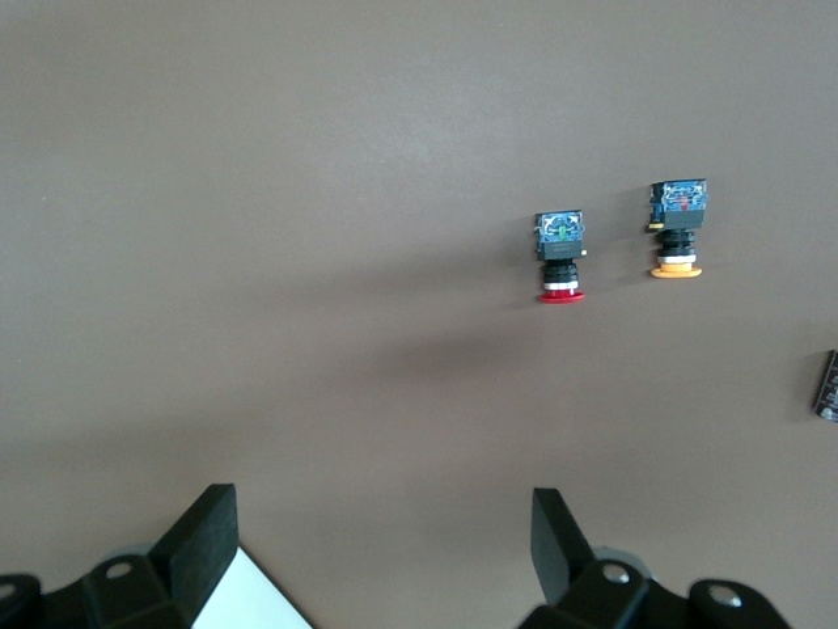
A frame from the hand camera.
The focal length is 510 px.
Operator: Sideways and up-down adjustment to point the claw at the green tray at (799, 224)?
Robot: I can't tell, because I don't see any green tray.
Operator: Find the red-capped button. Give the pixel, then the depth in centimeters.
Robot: (559, 258), 43.5 cm
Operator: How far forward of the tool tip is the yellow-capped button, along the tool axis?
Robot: 26.8 cm.
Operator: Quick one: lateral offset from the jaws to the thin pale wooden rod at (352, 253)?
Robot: I'd need a view that shows the thin pale wooden rod, and this one doesn't.
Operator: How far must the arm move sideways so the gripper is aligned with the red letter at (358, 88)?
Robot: No red letter in view, so I can't say.
